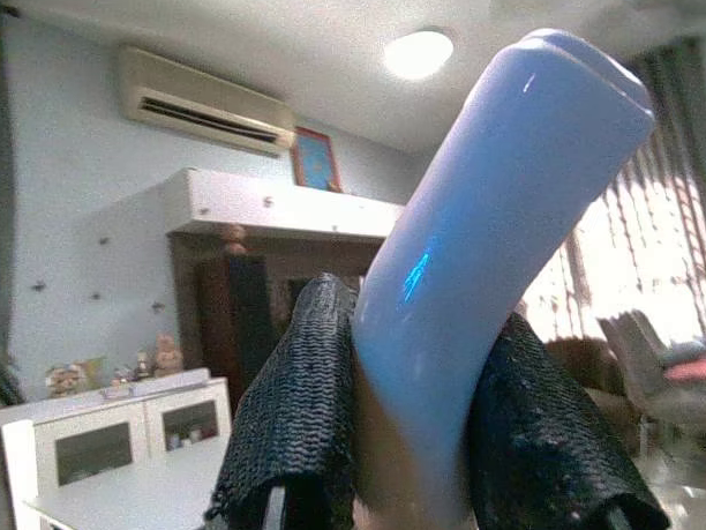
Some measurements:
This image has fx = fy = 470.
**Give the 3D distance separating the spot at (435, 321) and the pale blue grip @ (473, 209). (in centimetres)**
1.7 cm

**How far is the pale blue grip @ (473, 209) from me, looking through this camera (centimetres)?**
6.8 cm

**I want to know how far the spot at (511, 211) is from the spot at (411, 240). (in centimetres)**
1.5 cm

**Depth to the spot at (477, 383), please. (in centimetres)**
6.8 cm

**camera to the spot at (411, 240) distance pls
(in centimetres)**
7.2 cm

